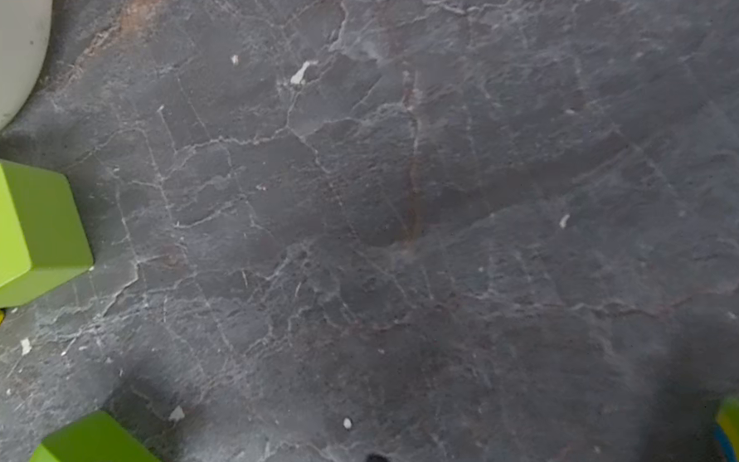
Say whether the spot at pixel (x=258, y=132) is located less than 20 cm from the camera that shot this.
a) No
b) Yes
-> b
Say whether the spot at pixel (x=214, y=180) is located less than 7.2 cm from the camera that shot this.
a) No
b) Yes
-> a
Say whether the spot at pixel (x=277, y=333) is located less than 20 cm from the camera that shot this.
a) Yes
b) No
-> a
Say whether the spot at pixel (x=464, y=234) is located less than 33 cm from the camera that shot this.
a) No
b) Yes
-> b
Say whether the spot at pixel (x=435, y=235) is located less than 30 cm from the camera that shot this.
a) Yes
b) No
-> a
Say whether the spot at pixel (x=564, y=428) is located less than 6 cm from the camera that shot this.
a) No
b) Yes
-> a
